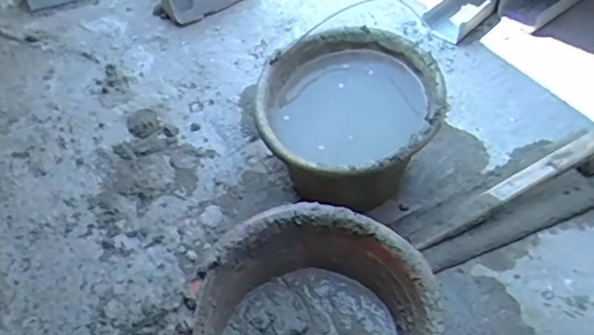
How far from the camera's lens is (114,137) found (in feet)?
2.915

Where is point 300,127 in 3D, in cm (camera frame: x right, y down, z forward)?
(0.6, -6.1, 83.2)

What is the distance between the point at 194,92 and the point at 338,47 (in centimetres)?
28.1

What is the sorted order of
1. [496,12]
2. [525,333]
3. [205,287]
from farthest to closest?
[496,12]
[525,333]
[205,287]

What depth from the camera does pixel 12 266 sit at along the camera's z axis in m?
0.759

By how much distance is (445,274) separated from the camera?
2.412 ft

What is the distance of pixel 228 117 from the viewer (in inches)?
35.63

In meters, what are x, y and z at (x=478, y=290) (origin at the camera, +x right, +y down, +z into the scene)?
(0.241, 0.163, 0.728)

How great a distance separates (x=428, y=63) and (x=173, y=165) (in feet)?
1.345

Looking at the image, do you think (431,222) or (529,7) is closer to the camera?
(431,222)

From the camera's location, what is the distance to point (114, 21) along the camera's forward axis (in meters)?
1.059

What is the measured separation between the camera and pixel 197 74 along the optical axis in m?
0.969

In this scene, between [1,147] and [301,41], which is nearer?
[301,41]

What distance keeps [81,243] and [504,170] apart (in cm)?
62.7

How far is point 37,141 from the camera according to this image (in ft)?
2.919

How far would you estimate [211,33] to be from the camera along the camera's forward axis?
1035 millimetres

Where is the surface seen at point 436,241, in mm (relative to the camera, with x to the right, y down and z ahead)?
(189, 100, 745)

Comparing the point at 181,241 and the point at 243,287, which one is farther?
the point at 181,241

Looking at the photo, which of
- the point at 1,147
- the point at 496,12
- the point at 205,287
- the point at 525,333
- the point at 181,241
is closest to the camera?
the point at 205,287

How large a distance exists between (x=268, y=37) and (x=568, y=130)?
0.536 m

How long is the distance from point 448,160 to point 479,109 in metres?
0.132

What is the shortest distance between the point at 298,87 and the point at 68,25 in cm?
54.7

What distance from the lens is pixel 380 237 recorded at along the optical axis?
587 millimetres
